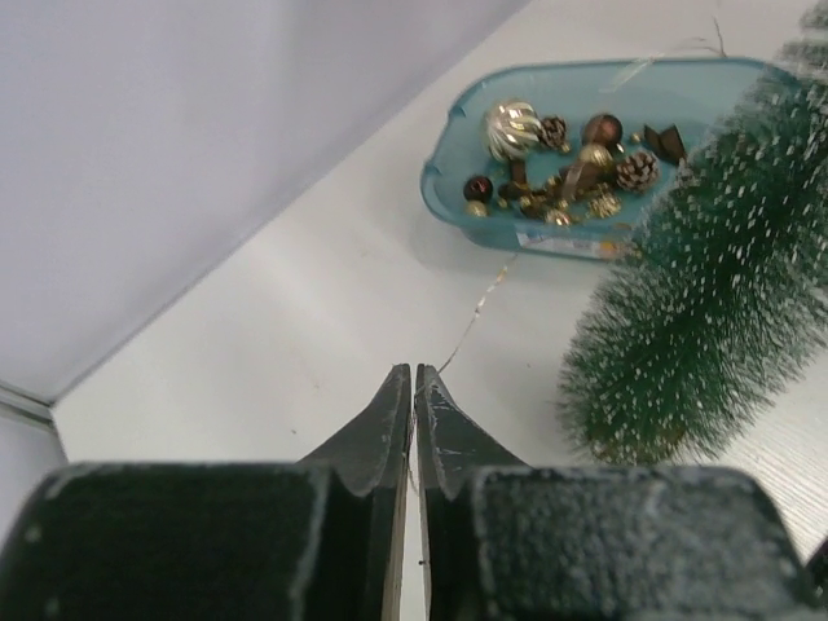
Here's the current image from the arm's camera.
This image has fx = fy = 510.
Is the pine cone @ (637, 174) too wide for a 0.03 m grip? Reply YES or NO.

YES

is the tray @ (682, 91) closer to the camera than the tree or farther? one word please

farther

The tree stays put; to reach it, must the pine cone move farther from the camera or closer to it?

closer

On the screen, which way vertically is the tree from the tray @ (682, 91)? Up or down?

down

